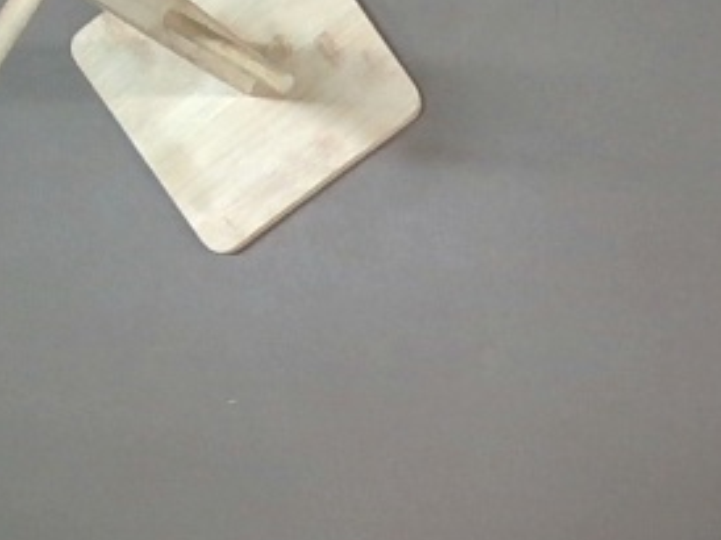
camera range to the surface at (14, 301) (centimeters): 69.7
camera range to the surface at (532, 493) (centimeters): 61.3
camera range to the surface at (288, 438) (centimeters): 65.1
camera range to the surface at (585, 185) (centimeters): 61.5
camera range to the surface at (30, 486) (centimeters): 69.0
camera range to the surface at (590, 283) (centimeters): 61.1
